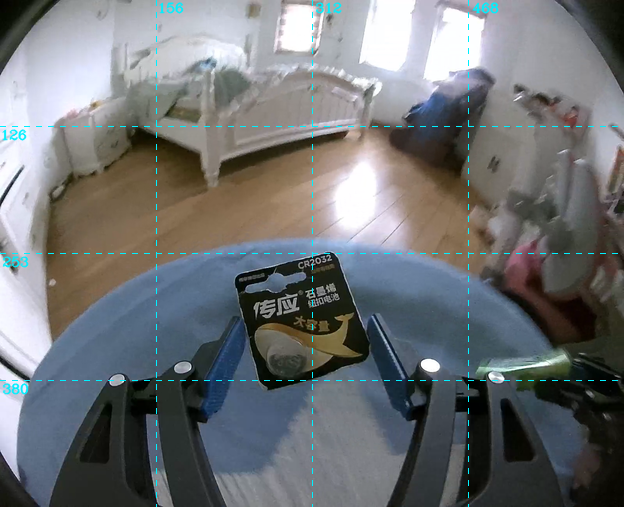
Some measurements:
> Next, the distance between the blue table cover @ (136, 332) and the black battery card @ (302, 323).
11.8 cm
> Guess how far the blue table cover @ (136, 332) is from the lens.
13.0 cm
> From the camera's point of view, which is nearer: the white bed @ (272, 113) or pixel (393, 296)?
pixel (393, 296)
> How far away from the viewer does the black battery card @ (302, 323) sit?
11.2 cm
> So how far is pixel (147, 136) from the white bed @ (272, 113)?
169.2 cm
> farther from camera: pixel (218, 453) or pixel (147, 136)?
pixel (147, 136)
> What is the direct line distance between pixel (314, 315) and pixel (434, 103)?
269.7 cm
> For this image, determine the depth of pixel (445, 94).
170.3 cm
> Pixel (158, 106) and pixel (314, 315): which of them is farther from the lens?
pixel (158, 106)
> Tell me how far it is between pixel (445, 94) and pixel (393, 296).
264.8 cm
